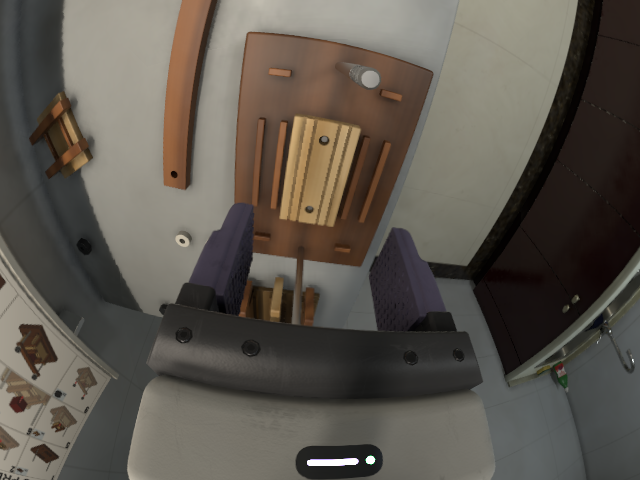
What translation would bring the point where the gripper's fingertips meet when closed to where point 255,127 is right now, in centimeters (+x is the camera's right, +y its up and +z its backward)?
(-5.6, 10.2, -7.5)

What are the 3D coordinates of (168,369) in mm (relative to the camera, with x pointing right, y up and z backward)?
(-36, -31, -48)

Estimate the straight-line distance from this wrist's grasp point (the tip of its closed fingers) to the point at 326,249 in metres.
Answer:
0.170

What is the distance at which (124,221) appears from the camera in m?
0.302

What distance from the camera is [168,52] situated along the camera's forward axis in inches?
6.69

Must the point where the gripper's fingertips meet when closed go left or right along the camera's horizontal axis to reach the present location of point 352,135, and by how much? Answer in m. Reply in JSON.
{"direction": "right", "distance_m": 0.028}

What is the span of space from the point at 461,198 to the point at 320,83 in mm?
1260

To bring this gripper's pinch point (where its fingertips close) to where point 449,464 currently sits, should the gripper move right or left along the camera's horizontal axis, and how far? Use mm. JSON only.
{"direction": "right", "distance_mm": 32}

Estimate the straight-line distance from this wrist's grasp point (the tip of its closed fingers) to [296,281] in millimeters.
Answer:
134

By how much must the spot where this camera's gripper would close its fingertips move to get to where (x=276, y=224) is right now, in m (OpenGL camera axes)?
(-0.047, 0.019, -0.146)

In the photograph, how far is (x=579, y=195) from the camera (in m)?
0.751

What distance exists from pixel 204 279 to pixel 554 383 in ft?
6.729

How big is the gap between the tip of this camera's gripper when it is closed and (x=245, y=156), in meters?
0.141

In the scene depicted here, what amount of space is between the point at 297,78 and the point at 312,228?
0.514ft

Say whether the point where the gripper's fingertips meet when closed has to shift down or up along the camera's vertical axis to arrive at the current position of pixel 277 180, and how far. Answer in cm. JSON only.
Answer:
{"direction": "up", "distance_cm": 5.8}

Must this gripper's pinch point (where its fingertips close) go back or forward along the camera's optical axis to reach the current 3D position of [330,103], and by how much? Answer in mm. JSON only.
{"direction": "forward", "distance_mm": 62}

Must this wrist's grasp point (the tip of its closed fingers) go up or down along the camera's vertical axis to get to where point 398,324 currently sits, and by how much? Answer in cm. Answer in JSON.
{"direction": "down", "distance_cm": 3.3}

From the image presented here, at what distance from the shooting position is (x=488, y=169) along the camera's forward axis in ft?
3.527

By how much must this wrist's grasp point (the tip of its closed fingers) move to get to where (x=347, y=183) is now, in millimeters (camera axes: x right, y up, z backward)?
(28, 57, -113)

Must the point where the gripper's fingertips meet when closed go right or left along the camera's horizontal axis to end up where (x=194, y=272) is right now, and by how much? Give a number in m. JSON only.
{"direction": "left", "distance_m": 0.041}
